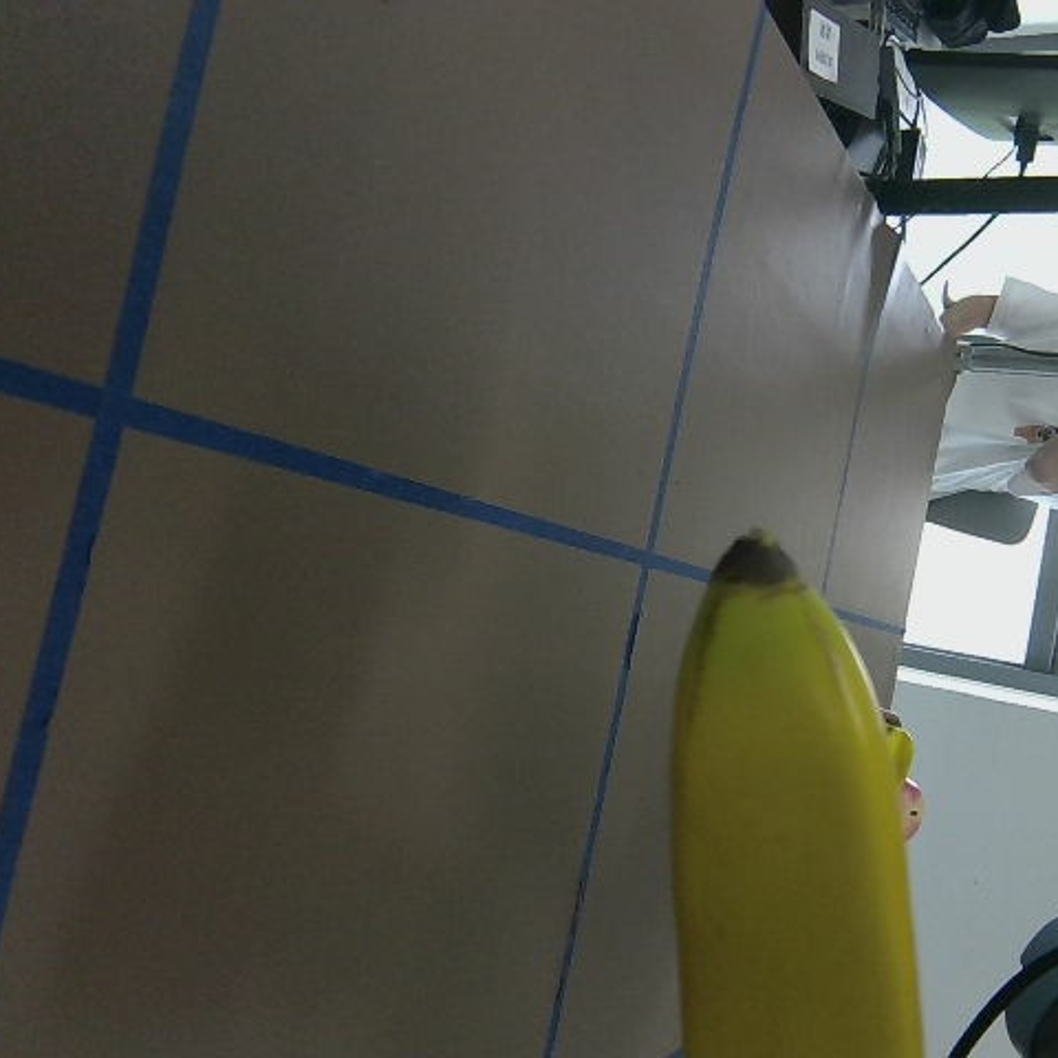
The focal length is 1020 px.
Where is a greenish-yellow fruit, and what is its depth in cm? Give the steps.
Pixel: (790, 849)
Endpoints: (674, 804), (894, 792)
Size in pixels = √((894 − 674)² + (804 − 792)²) = 220 px
Physical size ≈ 3.0 cm
Depth = focal length × physical size ÷ size in pixels = 1020 × 3.0 ÷ 220 = 13.9 cm
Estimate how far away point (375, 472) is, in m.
0.441
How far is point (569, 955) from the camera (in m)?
0.668
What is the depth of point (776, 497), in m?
0.877
